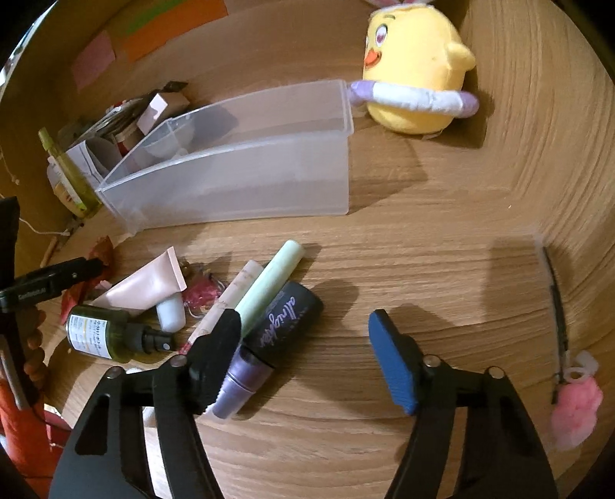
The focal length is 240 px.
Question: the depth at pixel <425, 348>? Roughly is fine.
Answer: 113 mm

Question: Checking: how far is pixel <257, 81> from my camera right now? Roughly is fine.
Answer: 307 mm

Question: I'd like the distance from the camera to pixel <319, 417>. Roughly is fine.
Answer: 102 mm

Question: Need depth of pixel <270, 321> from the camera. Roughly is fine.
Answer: 115 mm

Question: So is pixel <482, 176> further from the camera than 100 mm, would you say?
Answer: Yes

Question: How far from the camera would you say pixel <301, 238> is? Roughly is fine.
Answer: 179 mm

